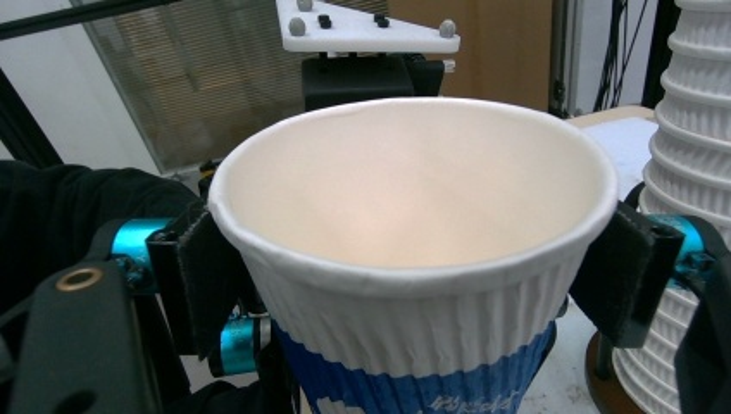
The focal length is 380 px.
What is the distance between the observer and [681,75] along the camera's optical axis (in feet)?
0.463

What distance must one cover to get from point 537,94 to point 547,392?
1936 millimetres

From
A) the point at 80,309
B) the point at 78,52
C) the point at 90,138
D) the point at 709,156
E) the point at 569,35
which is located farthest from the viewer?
the point at 90,138

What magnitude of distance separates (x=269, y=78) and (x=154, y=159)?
893 mm

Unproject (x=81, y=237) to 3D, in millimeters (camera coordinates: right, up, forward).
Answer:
(-232, -25, 304)

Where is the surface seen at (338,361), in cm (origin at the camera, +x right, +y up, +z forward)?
(-0.5, -2.6, 6.4)

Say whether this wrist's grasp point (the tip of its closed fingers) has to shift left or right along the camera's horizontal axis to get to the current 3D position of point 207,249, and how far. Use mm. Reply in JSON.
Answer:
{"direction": "left", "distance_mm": 40}

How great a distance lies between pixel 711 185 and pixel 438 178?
11.6 cm

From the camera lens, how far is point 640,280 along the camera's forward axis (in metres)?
0.069

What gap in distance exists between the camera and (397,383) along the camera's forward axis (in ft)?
0.207

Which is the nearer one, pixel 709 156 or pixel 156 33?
pixel 709 156

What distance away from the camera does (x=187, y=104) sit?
2255 mm

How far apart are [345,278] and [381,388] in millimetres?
27

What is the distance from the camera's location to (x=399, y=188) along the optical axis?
98 mm

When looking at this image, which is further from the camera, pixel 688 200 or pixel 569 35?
pixel 569 35

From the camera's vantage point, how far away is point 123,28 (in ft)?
6.577

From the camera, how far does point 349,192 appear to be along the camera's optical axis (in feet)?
0.308

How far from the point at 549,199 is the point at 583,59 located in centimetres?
209.1

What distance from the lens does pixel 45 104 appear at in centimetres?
201.6

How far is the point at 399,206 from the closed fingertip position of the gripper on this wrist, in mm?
15

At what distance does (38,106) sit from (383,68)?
261.5 cm

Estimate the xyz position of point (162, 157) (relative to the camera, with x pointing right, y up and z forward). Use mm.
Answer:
(-1293, 312, 2383)

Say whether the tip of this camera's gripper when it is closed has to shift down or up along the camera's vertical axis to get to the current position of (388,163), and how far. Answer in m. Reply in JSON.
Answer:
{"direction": "up", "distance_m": 0.018}

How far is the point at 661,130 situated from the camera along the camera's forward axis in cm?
15.8

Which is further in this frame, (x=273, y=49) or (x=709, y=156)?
(x=273, y=49)

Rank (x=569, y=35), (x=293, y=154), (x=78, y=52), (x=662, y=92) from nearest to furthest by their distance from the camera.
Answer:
(x=293, y=154) < (x=662, y=92) < (x=569, y=35) < (x=78, y=52)

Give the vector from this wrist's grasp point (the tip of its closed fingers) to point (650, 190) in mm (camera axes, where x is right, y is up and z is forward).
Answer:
(119, 14, 54)
